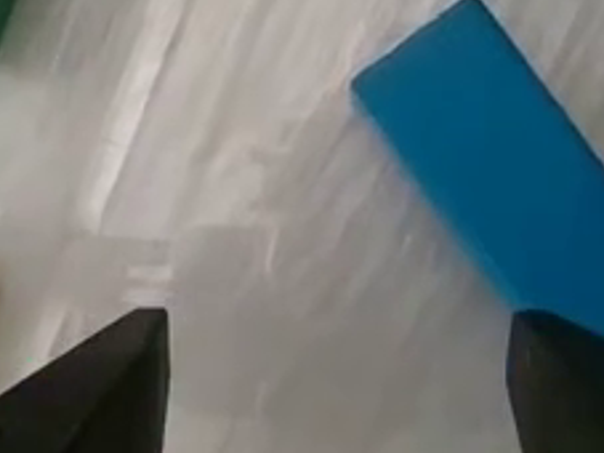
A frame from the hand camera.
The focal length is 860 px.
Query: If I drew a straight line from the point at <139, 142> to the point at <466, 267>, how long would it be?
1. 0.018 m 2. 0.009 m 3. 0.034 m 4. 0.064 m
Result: 4
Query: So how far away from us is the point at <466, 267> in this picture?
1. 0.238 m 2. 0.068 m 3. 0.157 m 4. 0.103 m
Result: 3
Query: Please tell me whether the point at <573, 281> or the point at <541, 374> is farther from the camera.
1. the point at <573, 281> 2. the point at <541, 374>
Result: 1
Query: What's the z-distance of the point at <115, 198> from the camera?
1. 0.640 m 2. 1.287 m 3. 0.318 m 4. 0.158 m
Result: 4
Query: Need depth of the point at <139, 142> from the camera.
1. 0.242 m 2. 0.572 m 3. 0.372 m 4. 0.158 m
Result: 4
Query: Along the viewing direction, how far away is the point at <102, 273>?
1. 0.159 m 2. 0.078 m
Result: 1
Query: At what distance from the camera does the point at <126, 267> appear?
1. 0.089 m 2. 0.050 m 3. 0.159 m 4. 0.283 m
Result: 3
